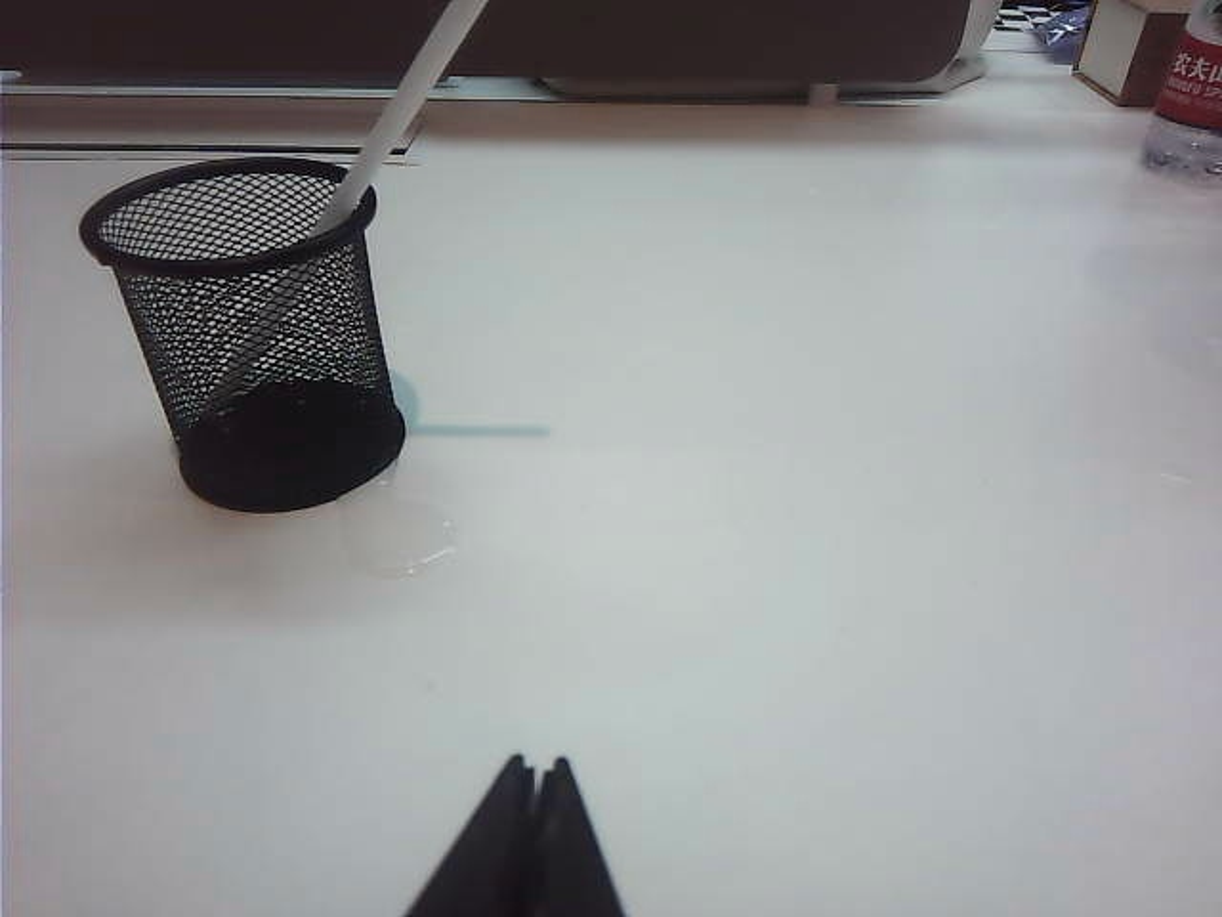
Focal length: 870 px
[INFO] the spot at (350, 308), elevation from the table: 7 cm
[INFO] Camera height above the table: 21 cm
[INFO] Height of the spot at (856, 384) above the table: 0 cm
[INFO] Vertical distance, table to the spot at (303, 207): 8 cm
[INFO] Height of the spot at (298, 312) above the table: 7 cm
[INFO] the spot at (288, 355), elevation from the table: 6 cm
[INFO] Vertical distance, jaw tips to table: 12 cm
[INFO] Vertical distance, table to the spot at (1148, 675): 0 cm
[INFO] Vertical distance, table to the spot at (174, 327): 7 cm
